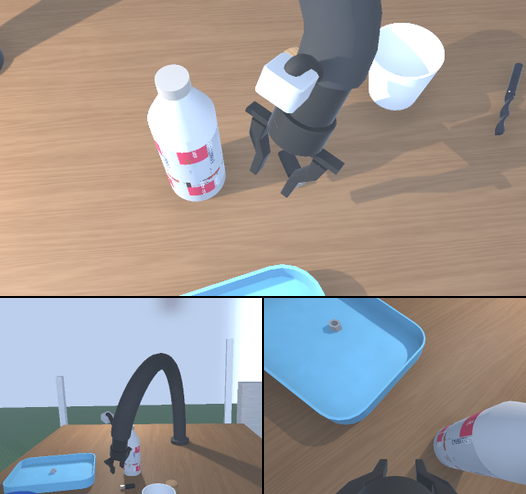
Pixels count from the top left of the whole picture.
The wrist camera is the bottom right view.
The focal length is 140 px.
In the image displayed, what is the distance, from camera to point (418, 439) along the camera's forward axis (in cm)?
21.4

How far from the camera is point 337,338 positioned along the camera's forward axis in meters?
0.275

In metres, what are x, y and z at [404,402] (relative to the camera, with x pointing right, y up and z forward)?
(0.018, -0.012, 0.237)

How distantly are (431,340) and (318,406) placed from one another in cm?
24.5

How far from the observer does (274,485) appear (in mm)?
185

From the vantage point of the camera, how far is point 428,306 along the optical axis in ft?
1.096

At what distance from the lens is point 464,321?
325 millimetres

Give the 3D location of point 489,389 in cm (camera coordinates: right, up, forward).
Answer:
(18.9, 1.1, 25.7)

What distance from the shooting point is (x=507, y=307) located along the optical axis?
36.0cm

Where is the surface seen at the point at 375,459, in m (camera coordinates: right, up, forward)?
(-0.027, -0.093, 0.201)

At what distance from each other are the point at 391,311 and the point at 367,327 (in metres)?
0.057

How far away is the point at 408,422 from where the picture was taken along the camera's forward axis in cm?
22.3

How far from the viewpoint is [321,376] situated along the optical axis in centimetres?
24.3

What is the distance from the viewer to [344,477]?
0.625 feet
